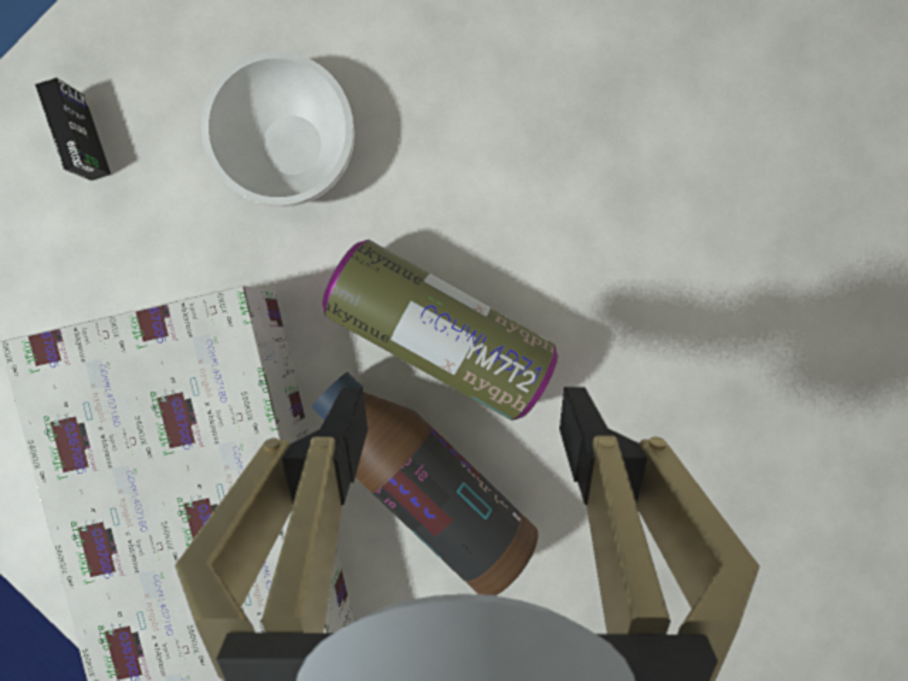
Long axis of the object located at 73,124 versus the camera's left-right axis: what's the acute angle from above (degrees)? About 73°.
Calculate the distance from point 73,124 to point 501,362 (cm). About 29.2 centimeters.
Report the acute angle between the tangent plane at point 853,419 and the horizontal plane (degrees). About 0°.
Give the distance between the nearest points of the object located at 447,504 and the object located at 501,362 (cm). About 2.3 centimeters.
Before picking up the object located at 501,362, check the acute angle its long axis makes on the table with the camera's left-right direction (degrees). About 29°.
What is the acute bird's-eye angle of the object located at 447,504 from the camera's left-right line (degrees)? About 44°.
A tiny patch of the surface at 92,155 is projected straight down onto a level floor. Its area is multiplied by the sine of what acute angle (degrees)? About 0°.
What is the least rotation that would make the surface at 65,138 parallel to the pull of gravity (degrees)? About 89°.
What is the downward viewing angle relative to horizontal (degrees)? About 88°.
